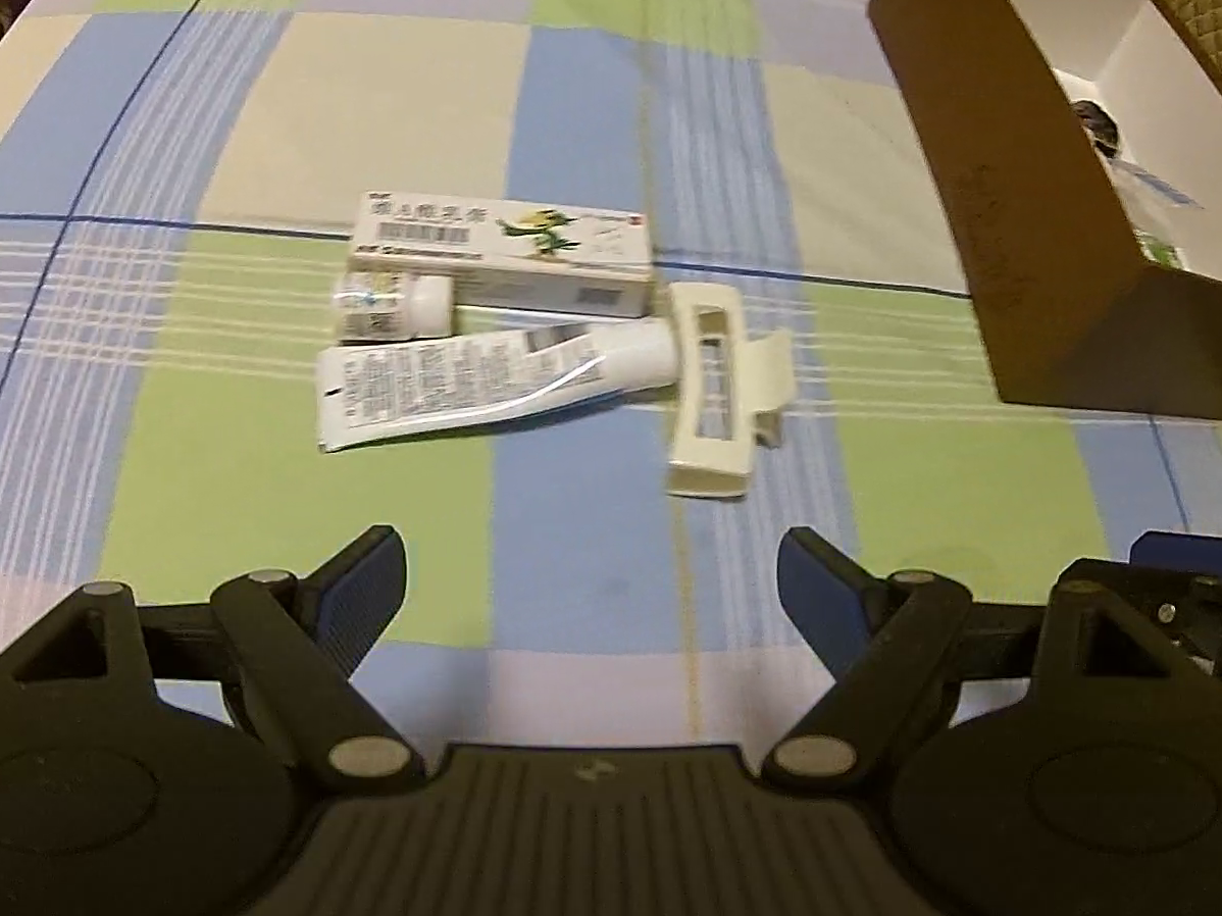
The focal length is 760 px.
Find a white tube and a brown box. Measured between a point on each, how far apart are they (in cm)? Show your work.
White tube: pixel (423, 387), depth ≈ 28.8 cm
Brown box: pixel (990, 18), depth ≈ 35.1 cm
Gap across the image ≈ 34.8 cm
Depth gap = 35.1 - 28.8 = 6.3 cm
Straight-line distance = sqrt(gap across the image^2 + depth gap^2) = sqrt(34.8^2 + 6.3^2) = 35.4 cm
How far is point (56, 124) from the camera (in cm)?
32.9
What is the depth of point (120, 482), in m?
0.25
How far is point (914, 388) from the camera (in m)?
0.34
